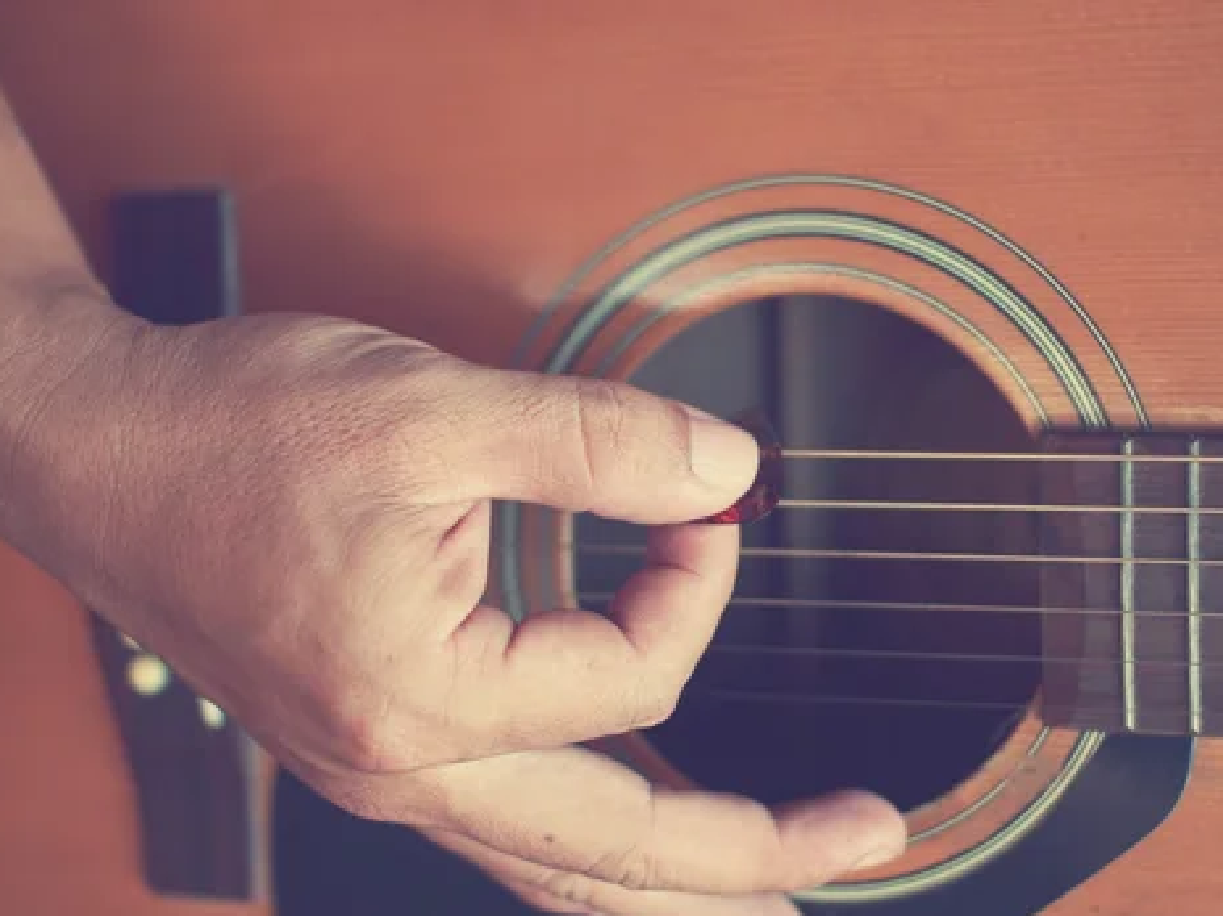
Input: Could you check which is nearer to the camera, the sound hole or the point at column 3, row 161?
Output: point at column 3, row 161
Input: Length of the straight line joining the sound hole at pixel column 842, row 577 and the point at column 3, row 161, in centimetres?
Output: 17.5
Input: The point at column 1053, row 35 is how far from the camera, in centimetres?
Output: 26.8
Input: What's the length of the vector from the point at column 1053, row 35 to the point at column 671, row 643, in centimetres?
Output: 11.3
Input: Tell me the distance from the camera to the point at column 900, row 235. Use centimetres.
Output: 27.8
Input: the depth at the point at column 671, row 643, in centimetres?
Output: 24.9
